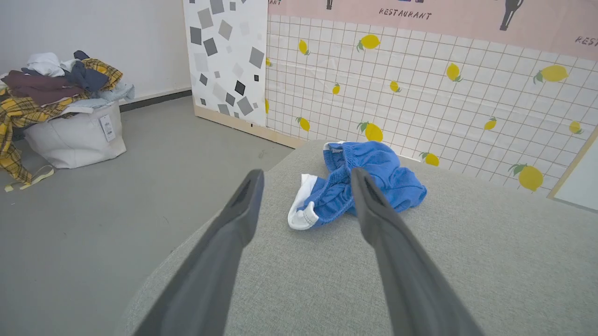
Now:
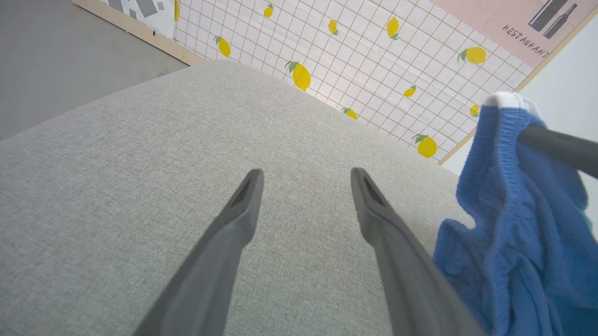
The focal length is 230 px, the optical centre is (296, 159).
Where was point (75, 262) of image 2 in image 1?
[268, 282]
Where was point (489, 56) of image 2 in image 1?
[571, 70]
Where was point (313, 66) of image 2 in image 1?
[383, 122]
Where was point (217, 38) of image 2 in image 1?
[298, 118]
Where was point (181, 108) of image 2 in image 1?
[298, 182]
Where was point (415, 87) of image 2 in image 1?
[494, 118]
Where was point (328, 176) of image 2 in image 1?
[416, 219]
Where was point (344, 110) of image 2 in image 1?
[422, 155]
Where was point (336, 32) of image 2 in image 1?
[398, 90]
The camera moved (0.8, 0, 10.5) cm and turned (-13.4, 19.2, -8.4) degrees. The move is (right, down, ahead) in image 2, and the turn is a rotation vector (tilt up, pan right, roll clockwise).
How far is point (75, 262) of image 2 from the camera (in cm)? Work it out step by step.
Match in image 1: (268, 282)
Lens distortion: too large to triangulate
Estimated depth ≈ 13.1 cm
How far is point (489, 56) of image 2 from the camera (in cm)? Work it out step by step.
Match in image 1: (571, 70)
Lens distortion: too large to triangulate
Estimated depth ≈ 71.2 cm
